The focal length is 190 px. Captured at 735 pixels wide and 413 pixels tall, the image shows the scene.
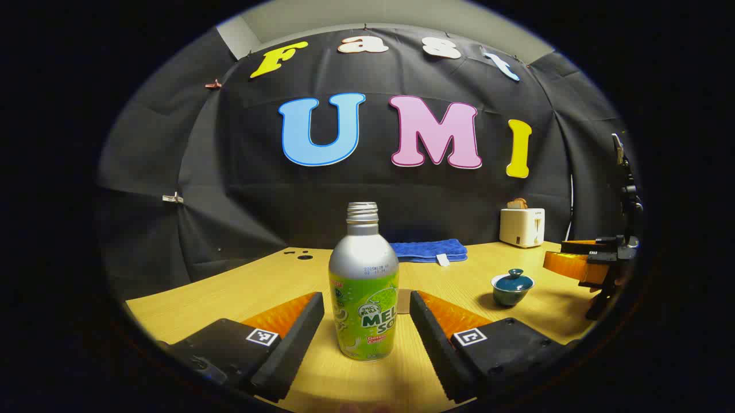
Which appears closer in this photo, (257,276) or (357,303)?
(357,303)

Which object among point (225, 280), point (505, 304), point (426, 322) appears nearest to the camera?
point (426, 322)

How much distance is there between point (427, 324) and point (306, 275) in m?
0.410

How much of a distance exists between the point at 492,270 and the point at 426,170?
0.438 meters

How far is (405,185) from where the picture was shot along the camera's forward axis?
632 millimetres

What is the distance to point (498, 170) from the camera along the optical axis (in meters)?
0.621

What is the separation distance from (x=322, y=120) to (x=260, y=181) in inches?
13.77

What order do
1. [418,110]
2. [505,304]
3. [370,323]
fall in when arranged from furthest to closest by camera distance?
[418,110] > [505,304] > [370,323]

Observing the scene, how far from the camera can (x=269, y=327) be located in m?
0.082

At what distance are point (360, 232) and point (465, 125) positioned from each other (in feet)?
2.292

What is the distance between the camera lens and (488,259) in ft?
1.608

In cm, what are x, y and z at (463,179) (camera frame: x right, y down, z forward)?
(36.8, -13.4, 63.1)

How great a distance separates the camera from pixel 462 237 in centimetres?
67.0

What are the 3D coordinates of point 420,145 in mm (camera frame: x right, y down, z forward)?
(187, -260, 598)

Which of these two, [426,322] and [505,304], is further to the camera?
[505,304]

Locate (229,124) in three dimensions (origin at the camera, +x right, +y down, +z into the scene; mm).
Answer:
(-623, -441, 561)

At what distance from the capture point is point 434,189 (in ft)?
2.087

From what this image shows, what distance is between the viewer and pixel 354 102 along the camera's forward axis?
56.5cm

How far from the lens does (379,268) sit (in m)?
0.139

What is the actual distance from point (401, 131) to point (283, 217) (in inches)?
22.21

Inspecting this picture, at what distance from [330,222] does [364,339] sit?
1.801 ft

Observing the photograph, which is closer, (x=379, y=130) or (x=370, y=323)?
(x=370, y=323)

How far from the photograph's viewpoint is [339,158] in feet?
1.971
